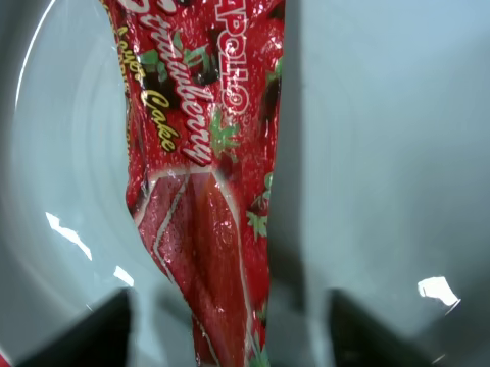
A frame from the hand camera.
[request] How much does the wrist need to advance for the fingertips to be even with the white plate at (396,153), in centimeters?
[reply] 2.0 centimeters in the pointing direction.
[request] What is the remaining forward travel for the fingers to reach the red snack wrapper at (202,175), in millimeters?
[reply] Estimated 5 millimeters.
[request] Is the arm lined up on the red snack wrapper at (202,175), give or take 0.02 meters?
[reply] no
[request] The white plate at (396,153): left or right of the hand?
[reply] Should be right.
